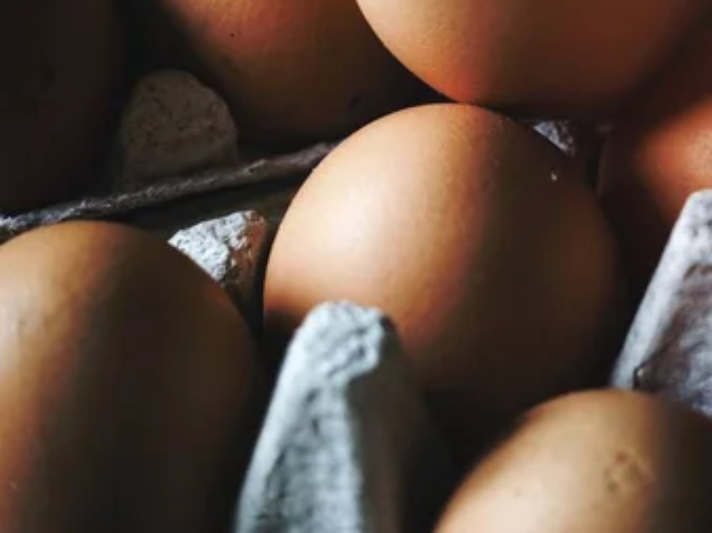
> How wide is the dark brown egg at <460, 262> where the fingers would close on it?
~4.2 centimetres
> How far is the dark brown egg at <460, 262> from me, looking through this camera?
~27.5 centimetres
